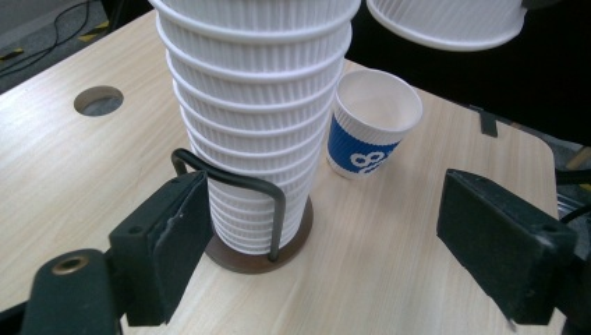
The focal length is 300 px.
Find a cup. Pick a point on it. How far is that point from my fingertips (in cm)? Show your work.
Where the fingertips would meet: at (321, 187), depth ≈ 11.4 cm
Cup: at (378, 106), depth ≈ 30.8 cm
Forward = object depth − fingertip depth = 30.8 − 11.4 = 19.4 cm
Right of the fingertips ≈ 7.4 cm
Down from the fingertips ≈ -6.9 cm
Straight-line distance = √(forward² + right² + down²) = √(19.4² + 7.4² + (-6.9)²) = 21.9 cm
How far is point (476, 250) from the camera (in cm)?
7.2
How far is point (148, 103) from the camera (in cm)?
34.7
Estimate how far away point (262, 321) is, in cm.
23.4
